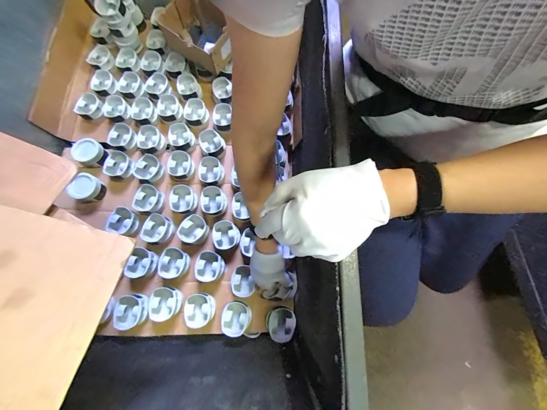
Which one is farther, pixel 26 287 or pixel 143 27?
pixel 143 27

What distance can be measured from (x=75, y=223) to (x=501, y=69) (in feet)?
1.549

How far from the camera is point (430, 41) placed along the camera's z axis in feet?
0.649

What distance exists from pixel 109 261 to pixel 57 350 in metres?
0.095

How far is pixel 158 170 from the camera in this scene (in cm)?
67.9

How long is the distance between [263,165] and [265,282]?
9.93 inches

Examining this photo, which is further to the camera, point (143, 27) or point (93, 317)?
point (143, 27)

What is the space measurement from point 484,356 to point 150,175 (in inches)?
50.03

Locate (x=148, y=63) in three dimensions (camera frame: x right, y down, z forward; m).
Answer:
(-0.397, -0.450, 0.759)

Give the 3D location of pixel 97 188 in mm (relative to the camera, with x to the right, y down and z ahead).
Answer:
(-484, -45, 656)

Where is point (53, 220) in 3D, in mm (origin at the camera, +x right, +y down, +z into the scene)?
(-275, 20, 299)

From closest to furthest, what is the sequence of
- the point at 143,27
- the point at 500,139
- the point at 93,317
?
1. the point at 93,317
2. the point at 500,139
3. the point at 143,27

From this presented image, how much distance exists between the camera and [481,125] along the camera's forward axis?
29.6 cm

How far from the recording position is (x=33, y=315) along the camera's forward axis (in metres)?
0.257

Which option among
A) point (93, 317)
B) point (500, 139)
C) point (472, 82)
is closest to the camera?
point (472, 82)

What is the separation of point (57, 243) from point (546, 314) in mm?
1074

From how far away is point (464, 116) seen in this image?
11.51 inches

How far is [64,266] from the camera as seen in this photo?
0.279 m

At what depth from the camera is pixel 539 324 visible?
66.0 centimetres

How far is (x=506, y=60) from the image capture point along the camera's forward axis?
0.196 meters

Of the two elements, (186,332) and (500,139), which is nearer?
(500,139)

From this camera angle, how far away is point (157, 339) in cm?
59.8

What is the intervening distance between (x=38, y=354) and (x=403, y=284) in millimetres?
457
